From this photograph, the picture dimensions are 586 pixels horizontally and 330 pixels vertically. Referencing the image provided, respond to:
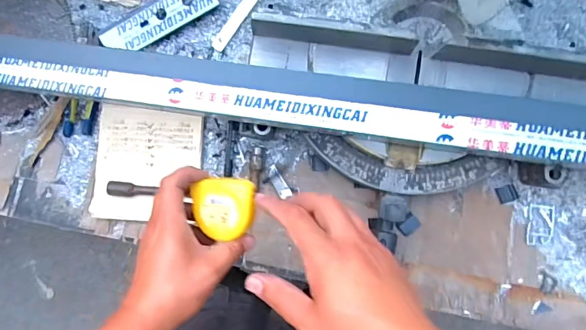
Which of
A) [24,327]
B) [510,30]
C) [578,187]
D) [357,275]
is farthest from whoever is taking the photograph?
[24,327]

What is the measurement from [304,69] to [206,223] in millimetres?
290

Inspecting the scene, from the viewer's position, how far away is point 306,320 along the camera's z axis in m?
0.349

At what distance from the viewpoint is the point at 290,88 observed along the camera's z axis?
23.74 inches

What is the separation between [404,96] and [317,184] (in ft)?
0.613

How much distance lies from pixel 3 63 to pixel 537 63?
0.741 m

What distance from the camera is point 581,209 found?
2.274ft

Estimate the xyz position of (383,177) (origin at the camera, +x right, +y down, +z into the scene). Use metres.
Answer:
(0.126, 0.018, 0.644)

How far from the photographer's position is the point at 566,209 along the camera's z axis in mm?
695

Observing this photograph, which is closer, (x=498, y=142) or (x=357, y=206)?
(x=498, y=142)

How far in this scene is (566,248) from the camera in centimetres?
69.0

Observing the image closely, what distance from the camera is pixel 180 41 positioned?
71.5cm

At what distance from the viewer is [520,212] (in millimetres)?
695

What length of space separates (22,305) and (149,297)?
123.0 cm

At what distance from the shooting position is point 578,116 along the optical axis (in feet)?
1.918

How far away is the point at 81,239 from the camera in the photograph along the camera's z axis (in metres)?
1.374

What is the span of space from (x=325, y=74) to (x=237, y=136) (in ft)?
0.557

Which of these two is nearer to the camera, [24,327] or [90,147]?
[90,147]

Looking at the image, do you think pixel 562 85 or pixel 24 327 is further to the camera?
pixel 24 327

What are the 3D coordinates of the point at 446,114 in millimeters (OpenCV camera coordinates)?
(192, -65, 578)

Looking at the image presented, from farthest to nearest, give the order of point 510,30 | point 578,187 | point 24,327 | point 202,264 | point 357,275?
1. point 24,327
2. point 578,187
3. point 510,30
4. point 202,264
5. point 357,275

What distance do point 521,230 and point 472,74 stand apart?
248 millimetres

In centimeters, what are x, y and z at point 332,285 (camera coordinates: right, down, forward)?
(2.8, 9.3, 34.2)
